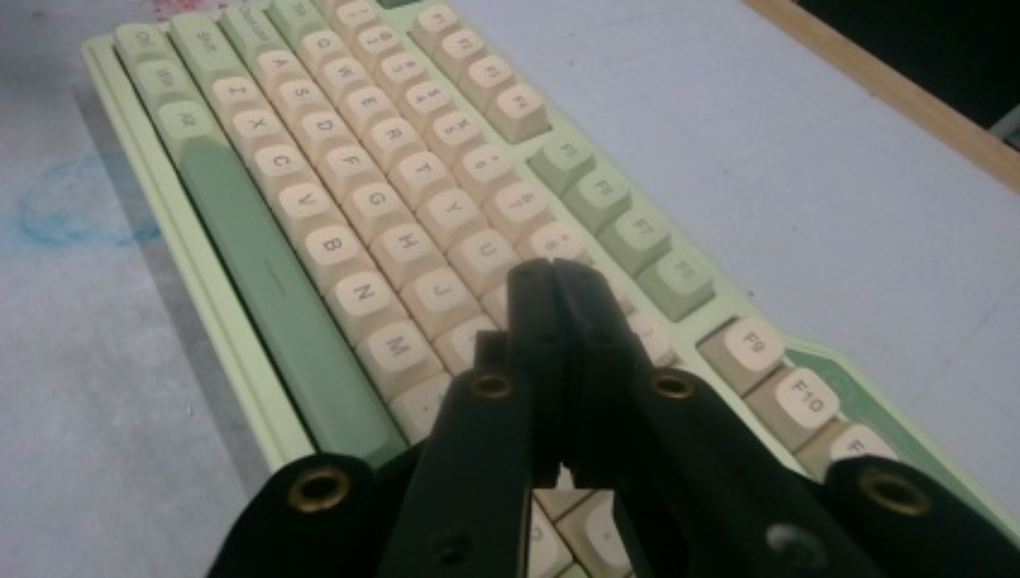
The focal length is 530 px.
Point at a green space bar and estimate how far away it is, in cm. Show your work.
Pixel: (342, 410)
Opposite edges: (254, 320), (312, 287)
Size in pixels = sqrt((312 - 254)^2 + (320 - 287)^2) = 67 px
Physical size ≈ 1.7 cm
Depth = focal length * physical size / size in pixels = 530 * 1.7 / 67 = 13.4 cm
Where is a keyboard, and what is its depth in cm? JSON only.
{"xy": [362, 164], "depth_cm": 16.8}
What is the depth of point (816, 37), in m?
0.382
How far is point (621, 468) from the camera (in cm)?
7.7
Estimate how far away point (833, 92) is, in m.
0.312
